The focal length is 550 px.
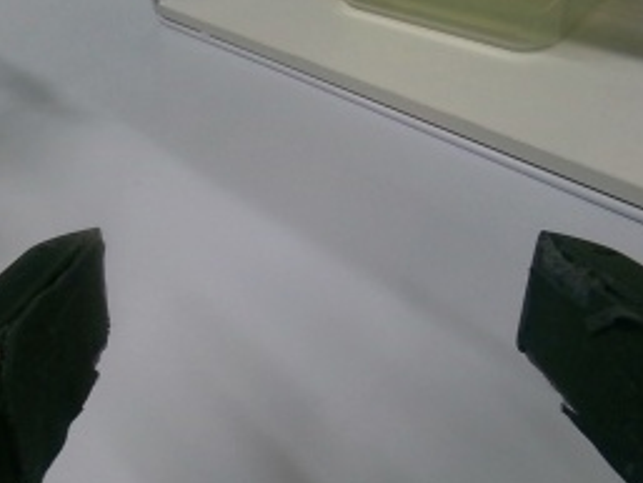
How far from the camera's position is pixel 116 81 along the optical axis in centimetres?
32.6

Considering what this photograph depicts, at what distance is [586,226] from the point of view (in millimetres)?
219

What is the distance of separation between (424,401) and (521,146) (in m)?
0.12

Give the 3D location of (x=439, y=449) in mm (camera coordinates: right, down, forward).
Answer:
(34, 62, 168)

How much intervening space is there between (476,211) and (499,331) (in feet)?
0.18

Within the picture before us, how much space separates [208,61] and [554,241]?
0.938 feet

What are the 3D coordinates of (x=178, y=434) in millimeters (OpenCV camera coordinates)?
(-47, 64, 175)

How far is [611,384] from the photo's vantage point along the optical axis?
78 mm

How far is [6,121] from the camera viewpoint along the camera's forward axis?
0.31 meters

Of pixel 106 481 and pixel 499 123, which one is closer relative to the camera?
pixel 106 481

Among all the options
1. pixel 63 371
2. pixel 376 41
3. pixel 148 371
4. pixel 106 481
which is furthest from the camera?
pixel 376 41

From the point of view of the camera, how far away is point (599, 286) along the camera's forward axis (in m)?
0.08

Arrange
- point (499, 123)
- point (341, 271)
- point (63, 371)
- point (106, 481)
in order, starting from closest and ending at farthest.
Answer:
point (63, 371) → point (106, 481) → point (341, 271) → point (499, 123)

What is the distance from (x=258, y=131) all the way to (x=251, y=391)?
0.14 metres

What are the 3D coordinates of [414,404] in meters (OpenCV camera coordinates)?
(0.029, 0.052, 0.177)

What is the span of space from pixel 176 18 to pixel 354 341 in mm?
270

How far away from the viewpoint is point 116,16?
387 millimetres

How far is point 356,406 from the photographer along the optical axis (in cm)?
17.8

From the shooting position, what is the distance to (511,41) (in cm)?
27.5

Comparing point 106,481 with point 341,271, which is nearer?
point 106,481

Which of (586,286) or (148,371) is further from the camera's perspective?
(148,371)

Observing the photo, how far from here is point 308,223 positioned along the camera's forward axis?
23.2 centimetres

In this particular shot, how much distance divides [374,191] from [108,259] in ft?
0.39
